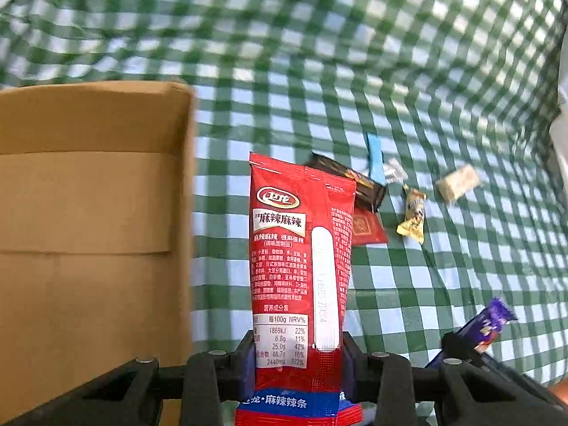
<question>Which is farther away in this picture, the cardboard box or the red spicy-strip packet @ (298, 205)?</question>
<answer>the cardboard box</answer>
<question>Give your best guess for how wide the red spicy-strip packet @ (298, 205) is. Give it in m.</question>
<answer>0.045 meters</answer>
